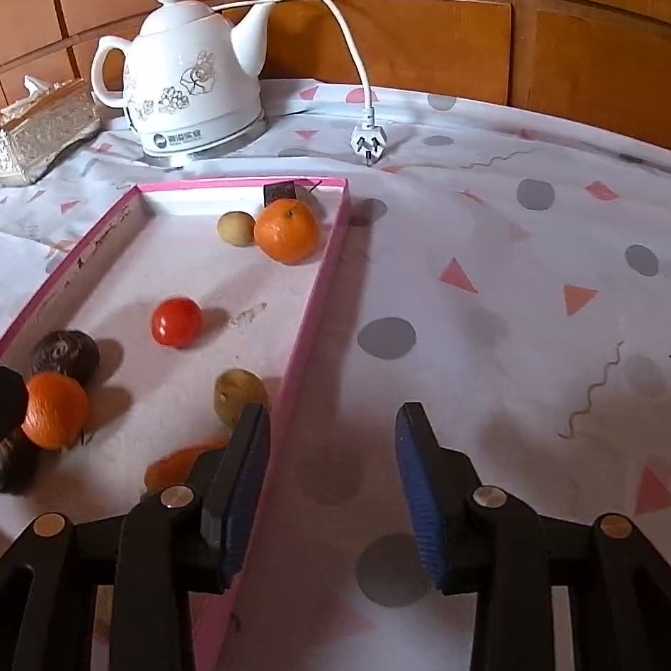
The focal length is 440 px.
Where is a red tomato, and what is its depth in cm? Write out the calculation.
Position in the image: (178, 318)
Edges: (171, 346), (182, 297)
Size in pixels = √((182 - 171)² + (346 - 297)²) = 50 px
Real size ≈ 2.7 cm
Distance from the camera = focal length · real size / size in pixels = 440 · 2.7 / 50 = 23.8 cm
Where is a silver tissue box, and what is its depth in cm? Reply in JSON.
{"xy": [20, 146], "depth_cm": 44.9}
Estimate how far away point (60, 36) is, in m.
0.590
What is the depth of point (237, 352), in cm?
22.7
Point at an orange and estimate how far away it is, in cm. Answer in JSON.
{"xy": [59, 402], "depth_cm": 17.3}
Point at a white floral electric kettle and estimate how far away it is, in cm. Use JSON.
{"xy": [190, 98], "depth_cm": 37.8}
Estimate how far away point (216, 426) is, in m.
0.195
